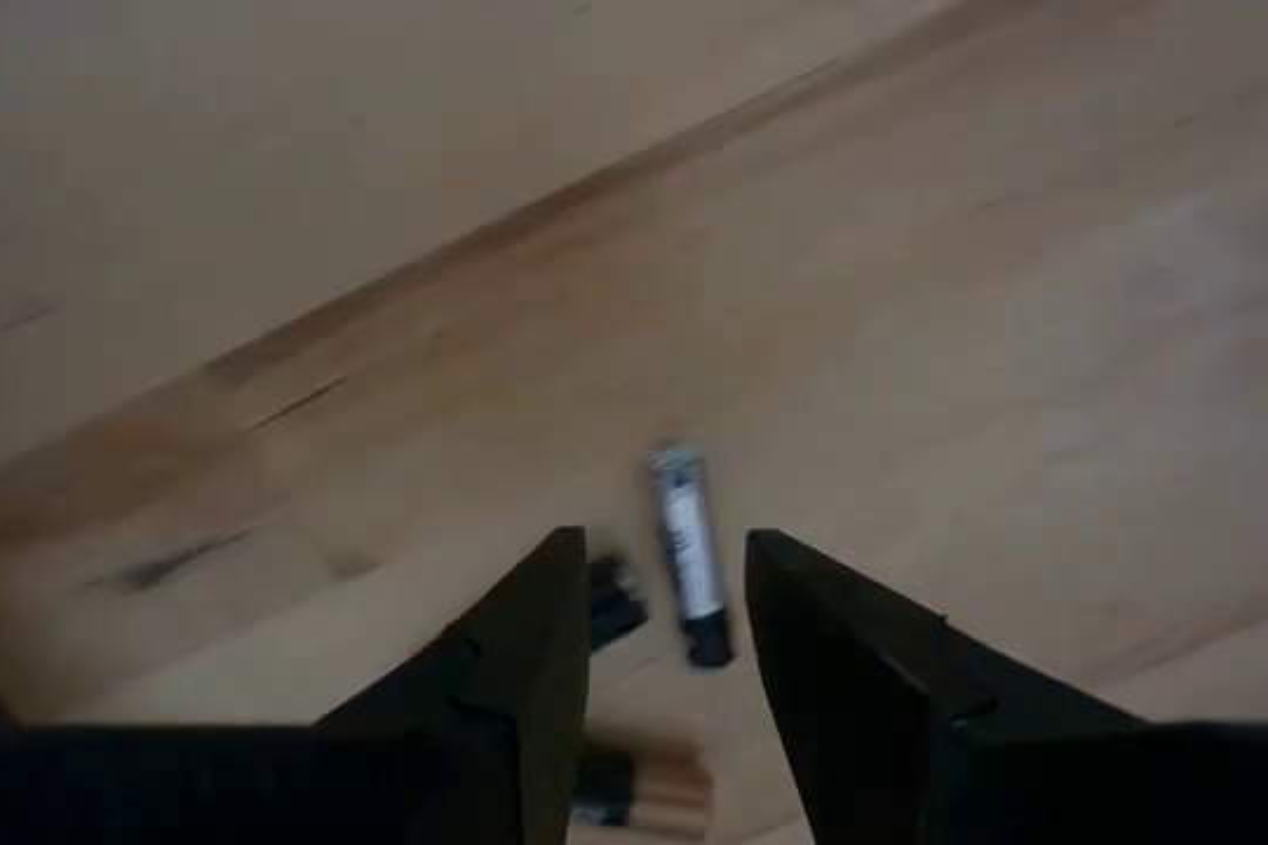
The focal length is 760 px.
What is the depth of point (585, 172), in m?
0.124
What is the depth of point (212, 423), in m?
0.132
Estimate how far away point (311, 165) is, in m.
0.121
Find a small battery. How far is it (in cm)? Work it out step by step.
Location: (677, 465)
Opposite edges: (674, 444), (711, 668)
Span in pixels = sqrt((711 - 674)^2 + (668 - 444)^2) = 227 px
True span: about 4.5 cm
Distance from the camera = focal length * true span / span in pixels = 760 * 4.5 / 227 = 15.1 cm
